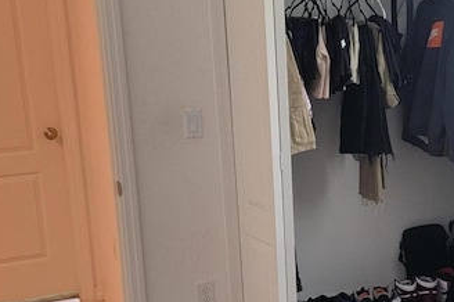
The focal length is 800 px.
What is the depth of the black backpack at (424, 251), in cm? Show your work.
Edge pixels: (429, 223), (429, 277)
Real size ≈ 29.0 cm
Apparent size = 277 - 223 = 54 px
Distance = focal length · real size / apparent size = 800 · 29.0 / 54 = 429.6 cm
